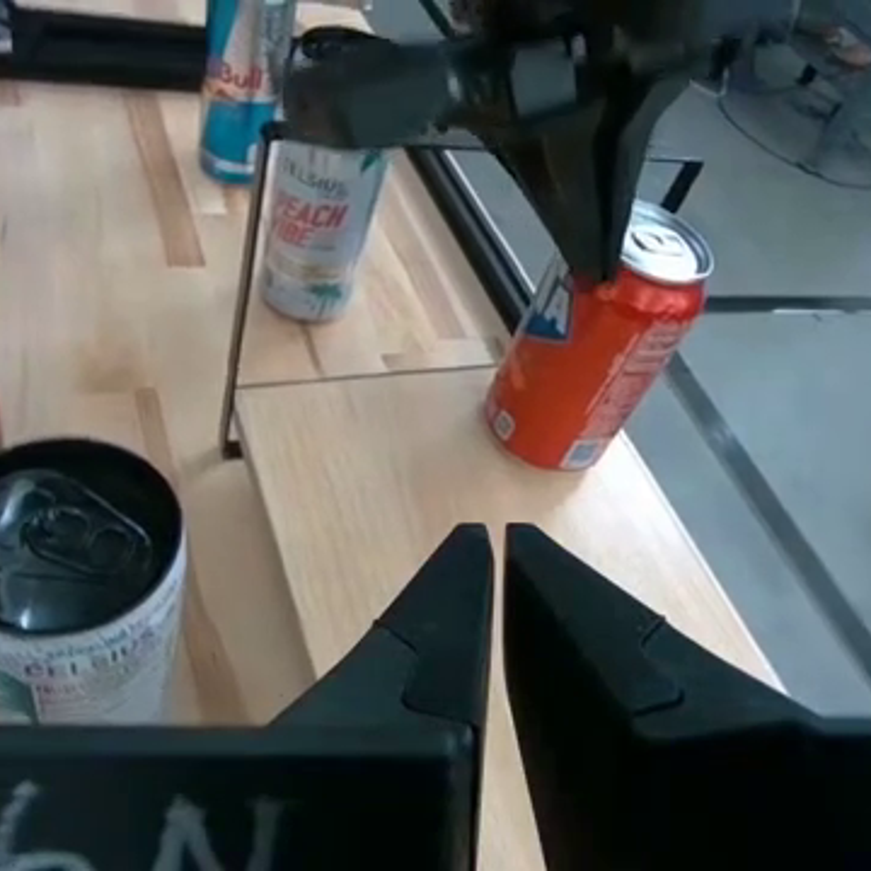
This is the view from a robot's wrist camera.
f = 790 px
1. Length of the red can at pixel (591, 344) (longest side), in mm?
Roughly 132mm
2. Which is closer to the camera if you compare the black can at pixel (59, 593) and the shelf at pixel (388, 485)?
The black can
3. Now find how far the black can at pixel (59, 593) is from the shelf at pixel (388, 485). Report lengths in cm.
Roughly 19.3cm
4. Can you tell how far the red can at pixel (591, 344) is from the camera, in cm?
Roughly 32.8cm
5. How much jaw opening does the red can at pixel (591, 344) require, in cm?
Roughly 6.2cm
